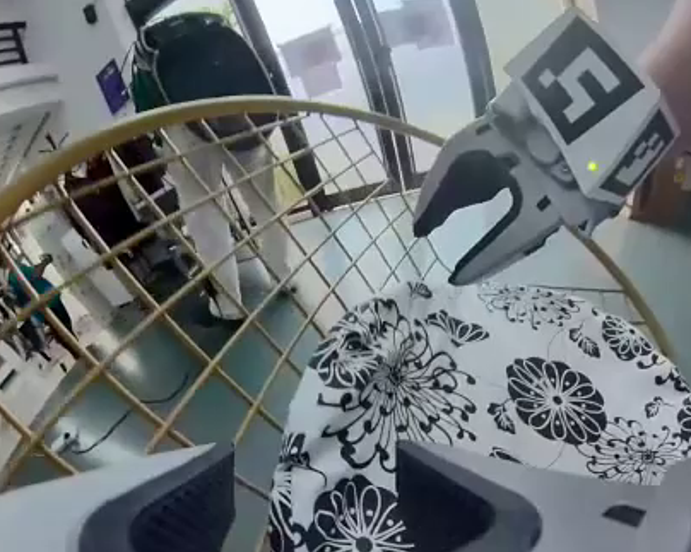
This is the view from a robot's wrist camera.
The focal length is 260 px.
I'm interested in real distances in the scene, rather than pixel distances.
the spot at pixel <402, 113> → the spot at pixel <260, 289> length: 1.82 meters
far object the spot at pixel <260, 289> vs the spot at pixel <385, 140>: The spot at pixel <385, 140>
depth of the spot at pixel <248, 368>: 1.06 meters
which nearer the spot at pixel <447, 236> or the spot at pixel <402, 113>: The spot at pixel <447, 236>
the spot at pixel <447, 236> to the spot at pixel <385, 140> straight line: 1.14 meters
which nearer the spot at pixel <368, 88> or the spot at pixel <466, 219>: The spot at pixel <466, 219>
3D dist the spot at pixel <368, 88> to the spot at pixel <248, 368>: 2.24 meters
